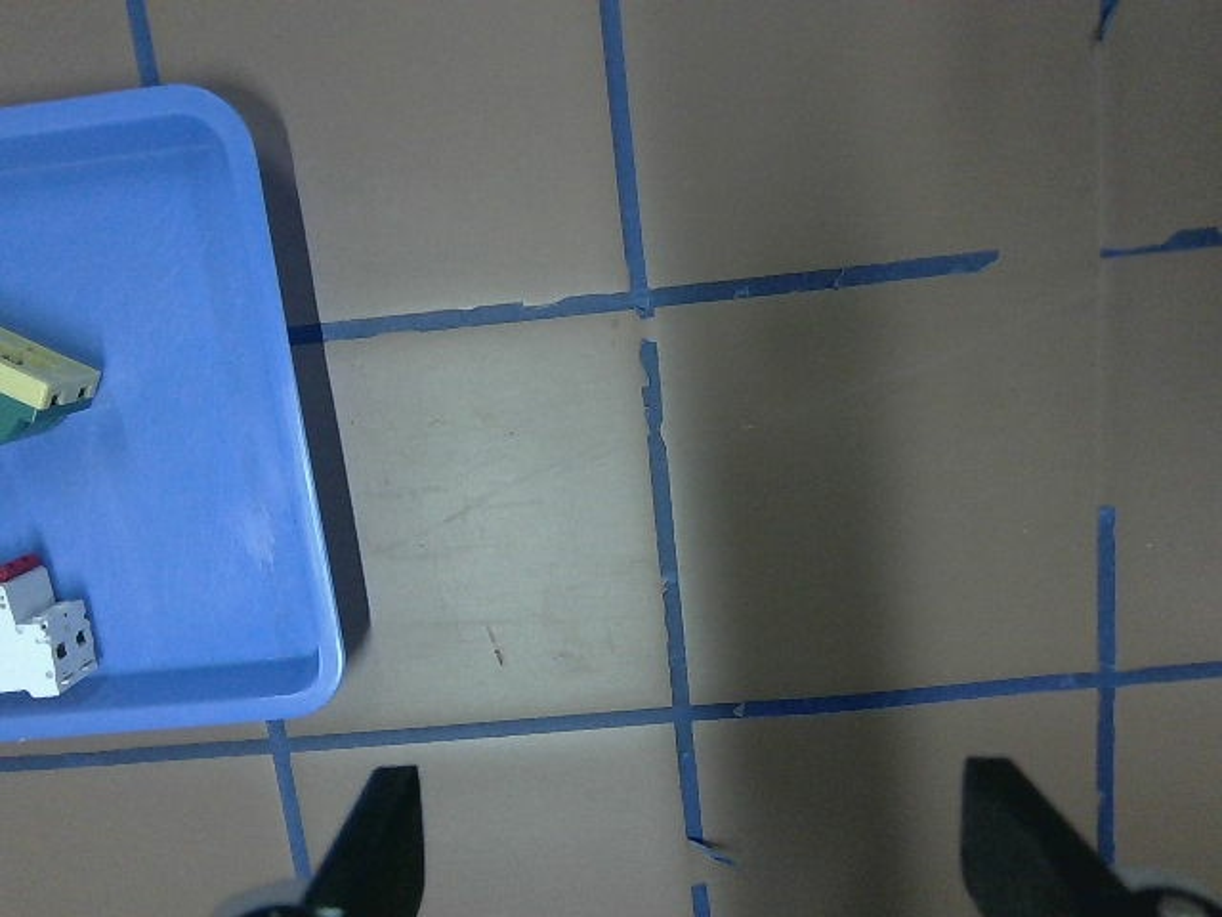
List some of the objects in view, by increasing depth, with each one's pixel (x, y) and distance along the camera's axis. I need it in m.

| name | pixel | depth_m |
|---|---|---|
| white toy block | [46, 644] | 0.480 |
| blue plastic tray | [180, 507] | 0.496 |

